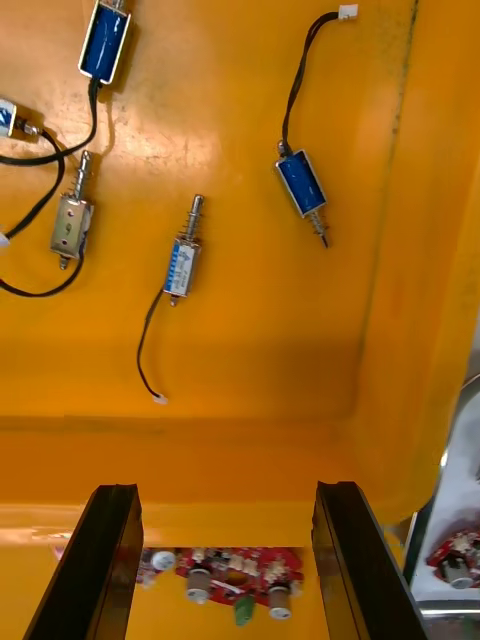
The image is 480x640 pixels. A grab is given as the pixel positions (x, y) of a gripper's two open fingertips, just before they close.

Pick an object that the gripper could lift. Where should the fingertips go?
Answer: [[272, 211], [337, 175]]

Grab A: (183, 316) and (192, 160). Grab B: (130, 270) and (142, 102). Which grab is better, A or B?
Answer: A

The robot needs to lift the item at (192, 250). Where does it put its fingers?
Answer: [[154, 234], [221, 251]]

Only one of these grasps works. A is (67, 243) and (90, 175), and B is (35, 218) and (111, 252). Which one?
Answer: B

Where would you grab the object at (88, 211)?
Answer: [[42, 198], [114, 220]]

